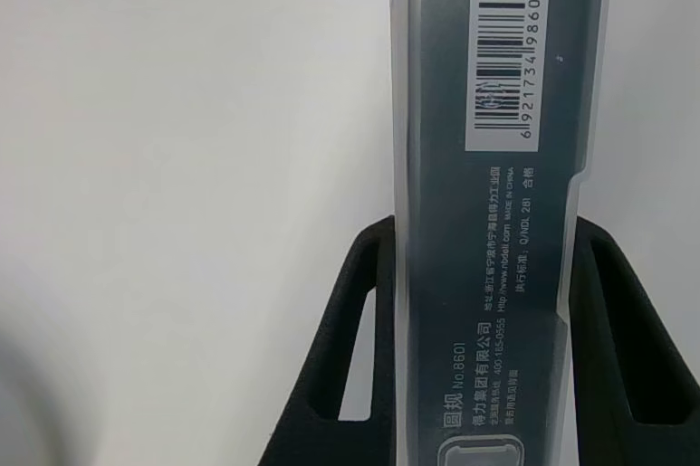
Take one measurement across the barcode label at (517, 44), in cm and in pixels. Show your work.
Actual span ≈ 1.3 cm
Edges: (469, 42), (545, 46)
Apparent span = √((545 − 469)² + (46 − 42)²) = 76 px
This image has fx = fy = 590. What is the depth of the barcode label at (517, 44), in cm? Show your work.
Depth = focal length × actual span ÷ apparent span = 590 × 1.3 ÷ 76 = 10.1 cm
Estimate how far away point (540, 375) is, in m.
0.13
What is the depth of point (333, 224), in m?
0.19
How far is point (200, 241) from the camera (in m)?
0.20
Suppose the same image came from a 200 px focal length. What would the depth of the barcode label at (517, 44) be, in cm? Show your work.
Depth = focal length × actual span ÷ apparent span = 200 × 1.3 ÷ 76 = 3.4 cm
